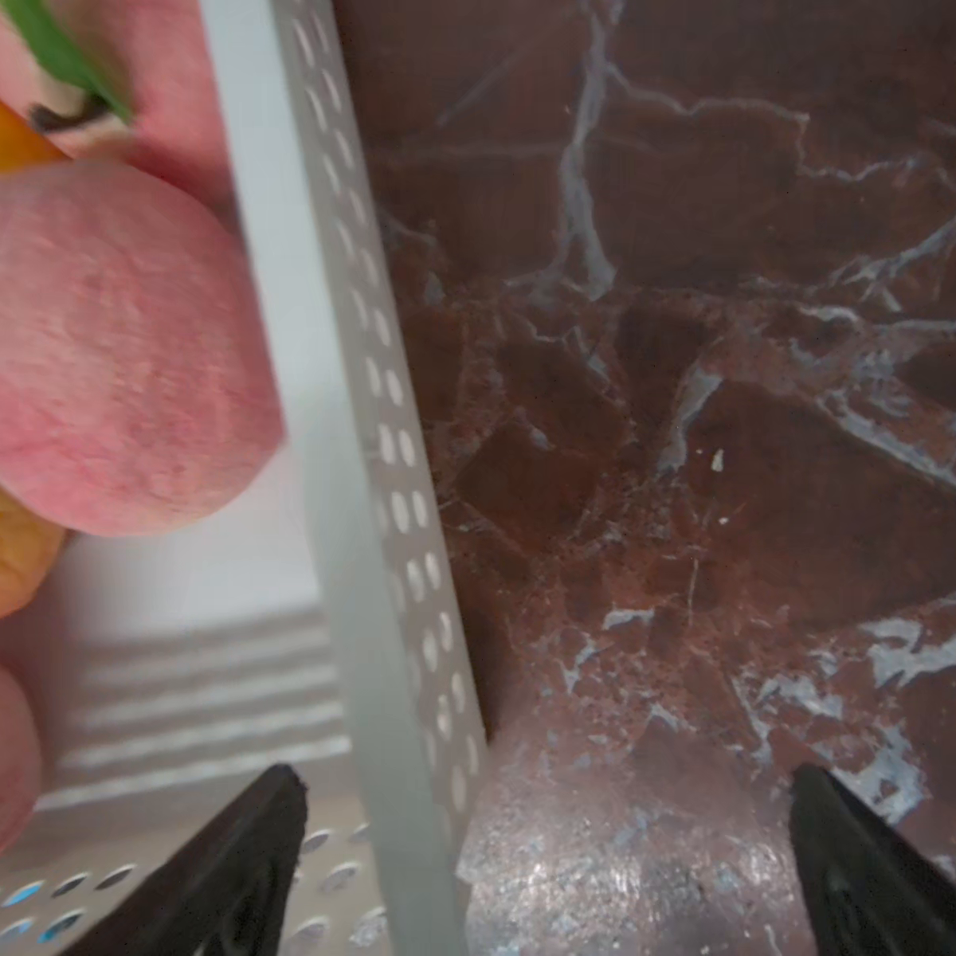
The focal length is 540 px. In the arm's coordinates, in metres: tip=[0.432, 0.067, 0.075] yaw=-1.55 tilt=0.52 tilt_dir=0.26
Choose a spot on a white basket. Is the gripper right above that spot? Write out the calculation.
White basket: at (205, 655)
Going straight down, the gripper lands at: (571, 680)
Offset right in the picture ≈ -0.112 m
Offset up in the picture ≈ 0.002 m
Picture right, in the arm's axes = (cos(yaw), sin(yaw)) = (cos(-1.55), sin(-1.55)) = (0.021, -1.000)
Picture up, in the arm's axes = (-sin(yaw), cos(yaw)) = (1.000, 0.021)
Move = offset right × picture right + offset up × picture up = -0.112 × (0.021, -1.000) + 0.002 × (1.000, 0.021) = (0.000, 0.112) m
Target = tip + move = (0.432, 0.067) + (0.000, 0.112) = (0.432, 0.179) m
Distance to move = √(0.000² + 0.112²) = 0.112 m
Lined up (within 0.02 m)? 0.112 ≥ 0.02, so no
